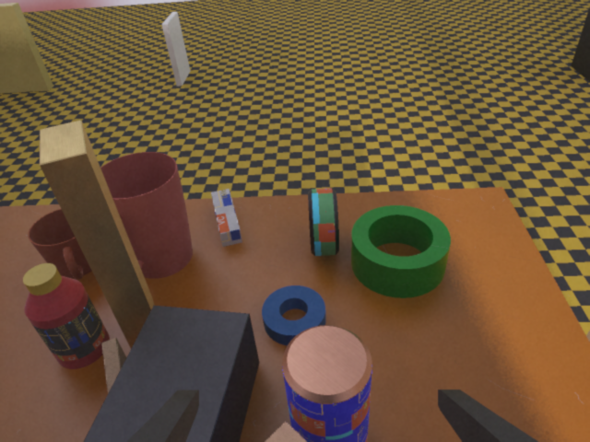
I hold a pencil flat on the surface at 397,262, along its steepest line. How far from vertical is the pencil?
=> Around 90°
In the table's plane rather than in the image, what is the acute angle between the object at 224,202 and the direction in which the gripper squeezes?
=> Around 76°
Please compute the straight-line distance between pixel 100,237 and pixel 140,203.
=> Around 3.9in
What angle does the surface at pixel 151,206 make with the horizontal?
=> Around 88°
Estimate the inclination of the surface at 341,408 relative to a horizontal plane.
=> Around 90°
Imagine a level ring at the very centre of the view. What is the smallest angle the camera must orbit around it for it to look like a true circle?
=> Around 51°
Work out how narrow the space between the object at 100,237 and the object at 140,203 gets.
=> Around 0.2in
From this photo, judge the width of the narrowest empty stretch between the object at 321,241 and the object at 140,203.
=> Around 6.0in
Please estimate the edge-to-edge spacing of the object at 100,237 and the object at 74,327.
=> Around 0.8in
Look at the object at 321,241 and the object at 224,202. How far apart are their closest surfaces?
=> Around 3.7in
